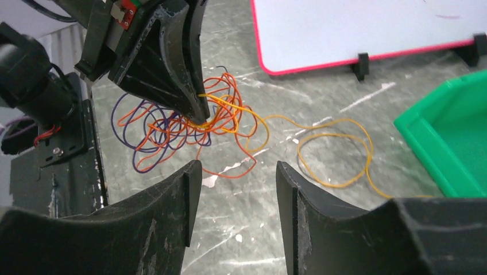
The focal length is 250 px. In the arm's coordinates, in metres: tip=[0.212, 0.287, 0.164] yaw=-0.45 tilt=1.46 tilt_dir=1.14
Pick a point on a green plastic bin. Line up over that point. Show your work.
Green plastic bin: at (441, 126)
Spot straight below the gripper: (261, 230)
Gap right in the picture ~ 0.232 m
Gap up in the picture ~ 0.119 m
Picture right, in the arm's axes = (cos(yaw), sin(yaw)) = (cos(-0.45), sin(-0.45)) = (0.900, -0.435)
Picture up, in the arm's axes = (-sin(yaw), cos(yaw)) = (0.435, 0.900)
Move = gap right * picture right + gap up * picture up = 0.232 * (0.900, -0.435) + 0.119 * (0.435, 0.900) = (0.261, 0.006) m
Target = tip + move = (0.212, 0.287) + (0.261, 0.006) = (0.473, 0.293) m
Length of the move = sqrt(0.261**2 + 0.006**2) = 0.261 m
Lined up before the move (within 0.02 m)? 0.261 >= 0.02, so no
